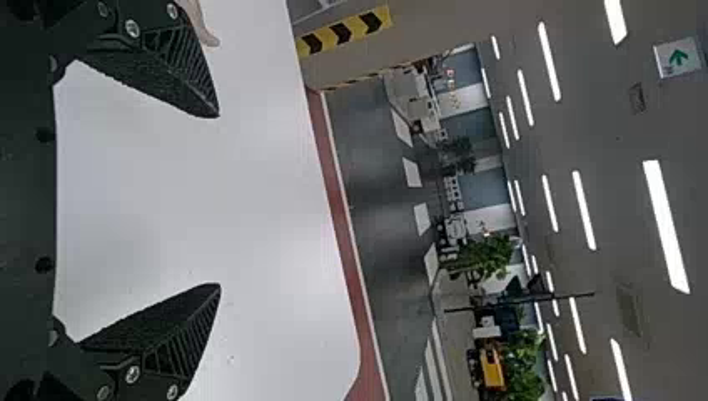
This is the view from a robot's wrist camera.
Of pixel (288, 229) and pixel (222, 375), the one farther from the camera is pixel (288, 229).
Of pixel (543, 29) and pixel (660, 326), the one farther from the camera is pixel (543, 29).
Of pixel (436, 269) and pixel (478, 319), the one farther from the camera is pixel (478, 319).
Pixel (341, 156) sits 3.4 m from the camera.
The distance from pixel (288, 229) to pixel (436, 269) is 7.7 m.
The distance separating pixel (478, 319) and pixel (660, 326) is roughly 9.0 m.
The estimated distance from pixel (341, 156) to pixel (543, 29) is 4.5 m.
